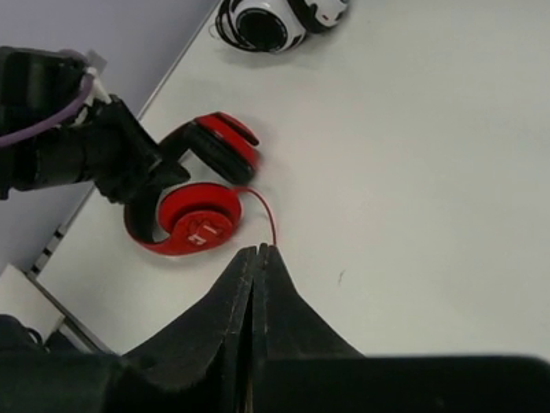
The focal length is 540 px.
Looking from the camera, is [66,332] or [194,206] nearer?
[194,206]

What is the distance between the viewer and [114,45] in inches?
31.87

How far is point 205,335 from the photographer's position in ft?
0.28

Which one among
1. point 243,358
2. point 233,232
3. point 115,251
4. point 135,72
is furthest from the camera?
point 135,72

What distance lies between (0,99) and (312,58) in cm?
36.1

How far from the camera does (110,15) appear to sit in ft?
2.60

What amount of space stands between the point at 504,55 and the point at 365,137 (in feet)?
0.50

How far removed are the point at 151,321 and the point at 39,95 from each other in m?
0.27

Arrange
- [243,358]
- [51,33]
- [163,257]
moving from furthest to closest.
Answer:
[51,33], [163,257], [243,358]

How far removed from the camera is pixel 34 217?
81.1cm

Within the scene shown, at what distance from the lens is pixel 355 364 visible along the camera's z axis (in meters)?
0.03

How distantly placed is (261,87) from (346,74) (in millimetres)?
121

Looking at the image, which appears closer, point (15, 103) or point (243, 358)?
point (243, 358)

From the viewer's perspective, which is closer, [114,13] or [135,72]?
[114,13]

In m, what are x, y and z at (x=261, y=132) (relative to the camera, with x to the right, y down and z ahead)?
(-0.016, -0.089, 0.645)

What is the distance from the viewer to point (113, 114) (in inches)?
21.06

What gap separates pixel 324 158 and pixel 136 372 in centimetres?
54.4

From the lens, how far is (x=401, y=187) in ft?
1.67

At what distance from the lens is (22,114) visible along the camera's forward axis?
441 millimetres

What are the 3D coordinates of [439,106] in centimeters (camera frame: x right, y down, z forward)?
(16.1, -9.8, 52.6)

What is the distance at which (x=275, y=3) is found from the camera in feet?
2.01

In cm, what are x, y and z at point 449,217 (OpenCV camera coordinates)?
(15.1, 0.9, 46.8)

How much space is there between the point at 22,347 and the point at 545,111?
1.712 feet
